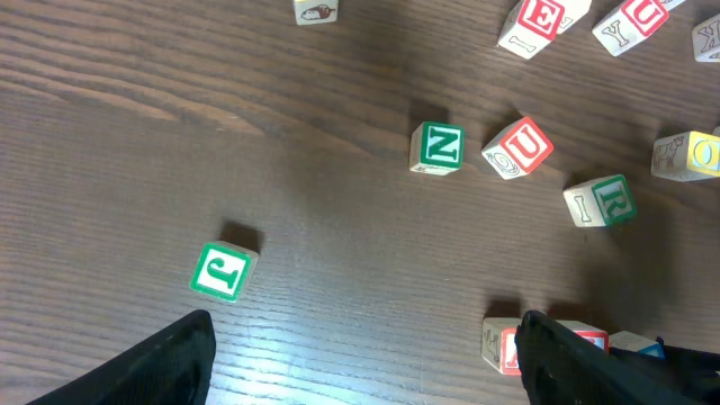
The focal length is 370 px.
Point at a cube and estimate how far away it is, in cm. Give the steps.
Position in the image: (439, 138)
Opposite edges: (410, 146), (463, 151)
Size in pixels = √((463 - 410)² + (151 - 146)²) = 53 px
Actual size ≈ 3.6 cm
Depth = focal length · actual size / size in pixels = 370 · 3.6 / 53 = 25.1 cm
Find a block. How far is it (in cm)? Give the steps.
Position in the image: (226, 263)
Opposite edges: (214, 296), (233, 245)
Size in pixels = √((233 - 214)² + (296 - 245)²) = 54 px
Actual size ≈ 3.2 cm
Depth = focal length · actual size / size in pixels = 370 · 3.2 / 54 = 21.9 cm
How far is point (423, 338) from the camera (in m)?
0.264
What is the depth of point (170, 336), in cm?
7.8
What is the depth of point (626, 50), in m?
0.298
